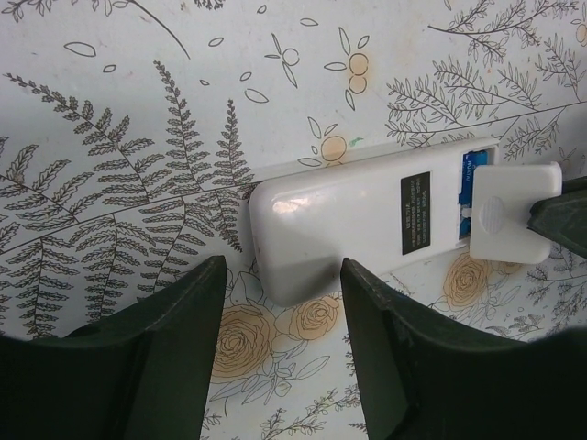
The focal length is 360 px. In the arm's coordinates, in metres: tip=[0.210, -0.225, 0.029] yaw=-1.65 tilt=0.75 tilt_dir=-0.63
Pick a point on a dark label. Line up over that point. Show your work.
Dark label: pixel (415, 185)
Spot straight below the gripper: (283, 266)
Offset right in the picture ≈ 0.060 m
Offset up in the picture ≈ 0.031 m
Picture right, in the arm's axes = (cos(yaw), sin(yaw)) = (cos(-1.65), sin(-1.65)) = (-0.079, -0.997)
Picture up, in the arm's axes = (-sin(yaw), cos(yaw)) = (0.997, -0.079)
Move = offset right × picture right + offset up × picture up = 0.060 × (-0.079, -0.997) + 0.031 × (0.997, -0.079) = (0.026, -0.062) m
Goal = tip + move = (0.210, -0.225) + (0.026, -0.062) = (0.236, -0.287) m
Length of the move = √(0.026² + (-0.062)²) = 0.067 m
Already lined up (within 0.02 m)? 0.067 ≥ 0.02, so no
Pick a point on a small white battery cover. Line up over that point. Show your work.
Small white battery cover: pixel (506, 192)
Spot straight below the gripper: (283, 266)
Offset right in the picture ≈ 0.101 m
Offset up in the picture ≈ 0.028 m
Picture right, in the arm's axes = (cos(yaw), sin(yaw)) = (cos(-1.65), sin(-1.65)) = (-0.079, -0.997)
Picture up, in the arm's axes = (-sin(yaw), cos(yaw)) = (0.997, -0.079)
Move = offset right × picture right + offset up × picture up = 0.101 × (-0.079, -0.997) + 0.028 × (0.997, -0.079) = (0.020, -0.103) m
Goal = tip + move = (0.210, -0.225) + (0.020, -0.103) = (0.230, -0.328) m
Length of the move = √(0.020² + (-0.103)²) = 0.105 m
Already lined up (within 0.02 m)? 0.105 ≥ 0.02, so no
